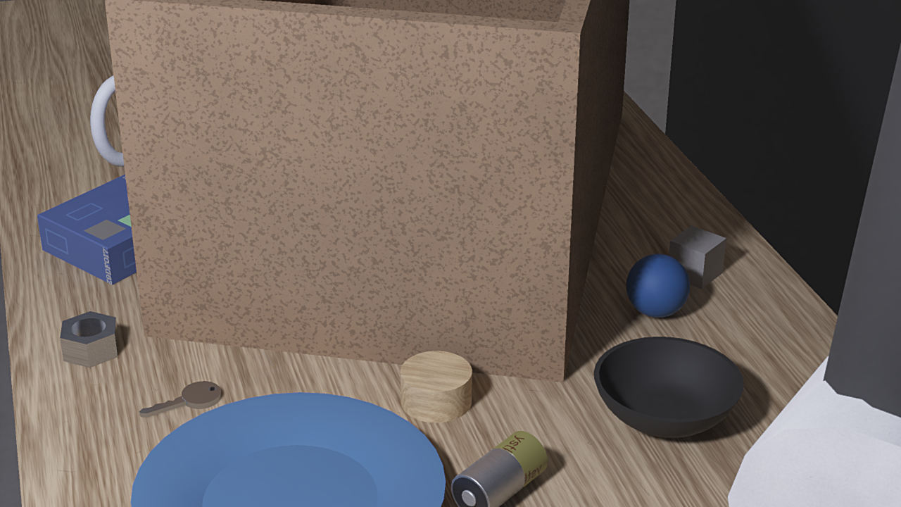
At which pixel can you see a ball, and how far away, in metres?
(657, 285), 0.940 metres

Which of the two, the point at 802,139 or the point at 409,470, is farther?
the point at 802,139

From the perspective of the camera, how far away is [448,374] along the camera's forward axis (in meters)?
0.872

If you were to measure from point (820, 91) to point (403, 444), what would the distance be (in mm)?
700

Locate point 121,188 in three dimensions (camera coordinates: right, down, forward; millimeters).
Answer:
(-226, -45, 1052)

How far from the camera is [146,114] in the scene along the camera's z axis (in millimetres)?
865

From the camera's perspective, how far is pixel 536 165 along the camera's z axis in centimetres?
83.5

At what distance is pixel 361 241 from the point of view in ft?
2.888

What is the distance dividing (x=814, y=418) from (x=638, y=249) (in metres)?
0.543

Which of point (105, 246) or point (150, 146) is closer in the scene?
point (150, 146)

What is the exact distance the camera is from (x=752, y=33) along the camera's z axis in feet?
4.891

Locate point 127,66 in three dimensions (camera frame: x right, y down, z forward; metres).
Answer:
(-0.180, -0.104, 0.852)

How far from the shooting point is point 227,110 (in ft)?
2.803

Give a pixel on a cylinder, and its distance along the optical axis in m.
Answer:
[436, 386], 0.862 m

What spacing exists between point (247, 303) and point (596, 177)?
250 millimetres

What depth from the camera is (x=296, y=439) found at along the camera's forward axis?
2.775ft

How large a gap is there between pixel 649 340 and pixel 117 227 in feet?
1.176

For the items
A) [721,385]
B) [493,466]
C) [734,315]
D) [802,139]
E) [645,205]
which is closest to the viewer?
[493,466]

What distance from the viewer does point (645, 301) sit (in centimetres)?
94.5
